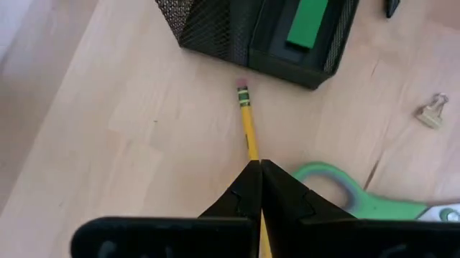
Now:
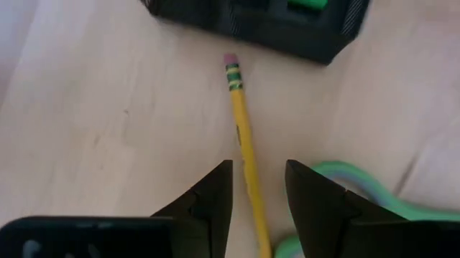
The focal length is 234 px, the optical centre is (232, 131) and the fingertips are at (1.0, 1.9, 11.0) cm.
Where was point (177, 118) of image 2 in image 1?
[197, 127]
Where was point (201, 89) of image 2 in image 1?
[217, 105]
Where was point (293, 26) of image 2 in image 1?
[290, 63]
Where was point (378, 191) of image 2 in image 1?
[352, 186]
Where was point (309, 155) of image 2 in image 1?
[299, 156]
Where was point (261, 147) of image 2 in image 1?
[263, 149]
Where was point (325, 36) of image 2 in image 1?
[313, 71]
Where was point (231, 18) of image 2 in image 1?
[241, 54]
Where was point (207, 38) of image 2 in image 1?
[222, 65]
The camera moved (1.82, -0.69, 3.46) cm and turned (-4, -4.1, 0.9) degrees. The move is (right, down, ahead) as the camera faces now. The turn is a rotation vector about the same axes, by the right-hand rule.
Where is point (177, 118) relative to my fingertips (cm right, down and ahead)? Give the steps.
In image 1: (197, 127)
Lens distortion: small
With the camera's turn undone = (197, 127) rotated by (4, 4.1, -0.9) degrees = (214, 111)
Disparity in x = 214 - 177 = 37 px
Pixels from centre = 214 - 232 = -18 px
Depth = (focal length * move right - pixels from centre * move ahead) / disparity = (234 * 1.82 - (-18) * 3.46) / 37 = (425.88 - (-62.28)) / 37 = 488.16 / 37 = 13.2 cm
Right of the camera = (x - centre x) * depth / focal length = (177 - 232) * 13.2 / 234 = -3.1 cm
Down from the camera = (y - centre y) * depth / focal length = (118 - 131) * 13.2 / 234 = -0.7 cm
Offset = (right, down, depth) - fingertips = (-3.1, -0.7, 13.2) - (1.0, 1.9, 11.0) = (-4.1, -2.6, 2.2) cm
Would the fingertips close on that exact spot? no
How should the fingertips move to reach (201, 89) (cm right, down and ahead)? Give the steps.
In image 1: (217, 105)
Lens distortion: small
With the camera's turn undone = (217, 105) rotated by (4, 4.1, -0.9) degrees = (233, 88)
Disparity in x = 233 - 201 = 32 px
Pixels from centre = 233 - 232 = 1 px
Depth = (focal length * move right - pixels from centre * move ahead) / disparity = (234 * 1.82 - 1 * 3.46) / 32 = (425.88 - 3.46) / 32 = 422.42 / 32 = 13.2 cm
Right of the camera = (x - centre x) * depth / focal length = (201 - 232) * 13.2 / 234 = -1.7 cm
Down from the camera = (y - centre y) * depth / focal length = (89 - 131) * 13.2 / 234 = -2.4 cm
Offset = (right, down, depth) - fingertips = (-1.7, -2.4, 13.2) - (1.0, 1.9, 11.0) = (-2.7, -4.3, 2.2) cm
Would the fingertips close on that exact spot? no
